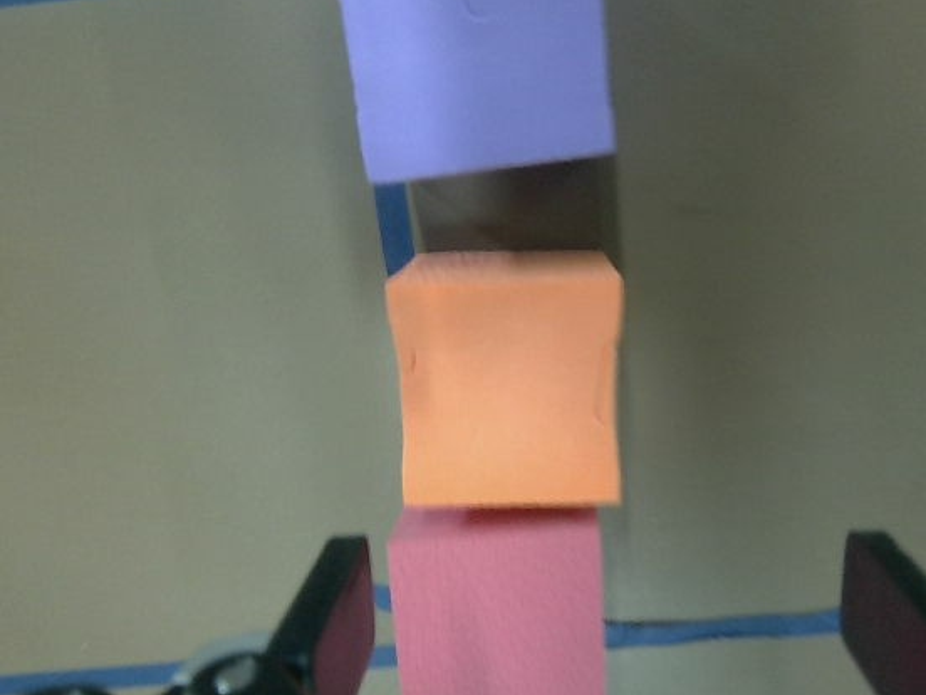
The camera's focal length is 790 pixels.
Operator: In which direction and by how much should the end effector translate sideways to align with the purple block located at column 478, row 57 in centimeters?
Robot: 2.9cm left.
Operator: What is the distance between the camera and the purple block located at column 478, row 57 in centimeters?
Robot: 18.1cm.
